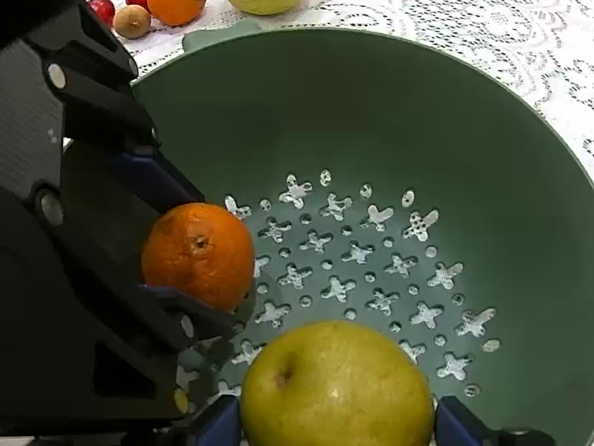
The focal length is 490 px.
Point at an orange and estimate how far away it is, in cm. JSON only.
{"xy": [197, 264], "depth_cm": 17.0}
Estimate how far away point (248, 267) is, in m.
0.186
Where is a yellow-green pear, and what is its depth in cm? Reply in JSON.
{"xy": [336, 410], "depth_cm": 12.3}
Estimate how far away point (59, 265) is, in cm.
8.6
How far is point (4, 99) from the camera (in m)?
0.079
